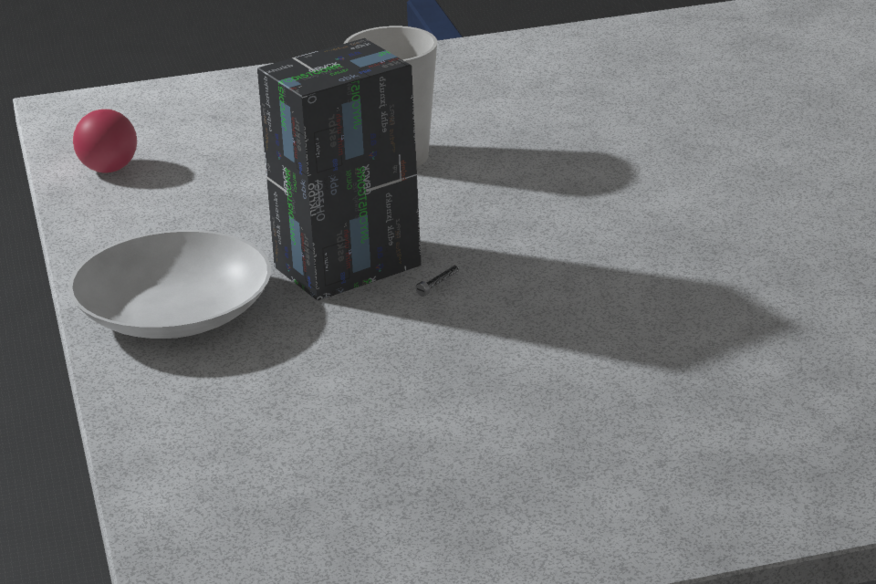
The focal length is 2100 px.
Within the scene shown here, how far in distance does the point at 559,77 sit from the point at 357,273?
1.462 ft

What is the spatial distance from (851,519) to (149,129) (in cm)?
85.0

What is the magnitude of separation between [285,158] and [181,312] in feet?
0.479

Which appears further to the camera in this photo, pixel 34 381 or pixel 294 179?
pixel 34 381

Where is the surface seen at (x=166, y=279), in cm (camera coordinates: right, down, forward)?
(-21.8, -1.0, 168.9)

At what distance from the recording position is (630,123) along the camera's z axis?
1928mm

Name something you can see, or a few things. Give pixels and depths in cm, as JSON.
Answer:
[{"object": "bolt", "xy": [426, 286], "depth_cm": 165.4}, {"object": "ball", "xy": [105, 140], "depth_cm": 184.3}]

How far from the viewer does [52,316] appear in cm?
311.7

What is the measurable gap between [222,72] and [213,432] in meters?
0.655

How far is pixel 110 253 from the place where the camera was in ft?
5.523

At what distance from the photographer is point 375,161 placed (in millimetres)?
1636

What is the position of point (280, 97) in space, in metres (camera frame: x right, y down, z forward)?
(-0.120, -0.149, 1.604)

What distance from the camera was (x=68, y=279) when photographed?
5.599ft

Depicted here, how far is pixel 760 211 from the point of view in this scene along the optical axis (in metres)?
1.765

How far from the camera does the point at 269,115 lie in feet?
5.350

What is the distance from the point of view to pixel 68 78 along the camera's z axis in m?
3.900

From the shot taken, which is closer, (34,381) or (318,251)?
(318,251)

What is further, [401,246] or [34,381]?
[34,381]
